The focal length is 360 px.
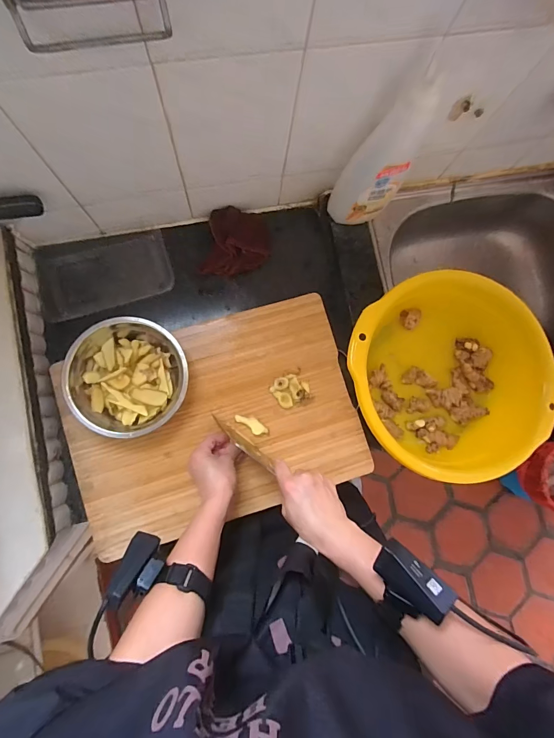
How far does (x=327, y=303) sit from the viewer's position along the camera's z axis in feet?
2.02

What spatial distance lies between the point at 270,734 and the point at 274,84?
0.55 meters

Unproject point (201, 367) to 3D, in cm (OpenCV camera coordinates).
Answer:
(-12.2, -0.3, 57.9)

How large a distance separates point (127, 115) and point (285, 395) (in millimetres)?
415

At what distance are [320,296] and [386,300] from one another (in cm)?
13.3

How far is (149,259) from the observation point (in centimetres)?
60.2

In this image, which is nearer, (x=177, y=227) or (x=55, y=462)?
(x=55, y=462)

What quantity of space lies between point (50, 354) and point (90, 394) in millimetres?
120

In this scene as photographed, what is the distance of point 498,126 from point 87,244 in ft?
2.19

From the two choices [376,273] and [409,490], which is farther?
[409,490]

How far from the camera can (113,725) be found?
0.663 feet

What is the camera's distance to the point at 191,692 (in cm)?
20.2

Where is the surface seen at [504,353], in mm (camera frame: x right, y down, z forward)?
(366, -26, 577)

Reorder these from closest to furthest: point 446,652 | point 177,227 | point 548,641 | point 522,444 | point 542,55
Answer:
point 446,652 < point 542,55 < point 522,444 < point 177,227 < point 548,641

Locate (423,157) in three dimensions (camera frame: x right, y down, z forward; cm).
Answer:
(23.1, -33.4, 56.5)

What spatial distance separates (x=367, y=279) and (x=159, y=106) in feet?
1.26

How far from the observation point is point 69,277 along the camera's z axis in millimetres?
578

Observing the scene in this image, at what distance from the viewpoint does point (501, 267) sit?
0.81 meters

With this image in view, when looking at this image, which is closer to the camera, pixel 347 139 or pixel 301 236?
pixel 347 139

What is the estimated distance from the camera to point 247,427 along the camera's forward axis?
0.56m

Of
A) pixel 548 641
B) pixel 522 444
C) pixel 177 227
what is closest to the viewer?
pixel 522 444

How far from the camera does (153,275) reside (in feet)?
1.98

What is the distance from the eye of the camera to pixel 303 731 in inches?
7.77
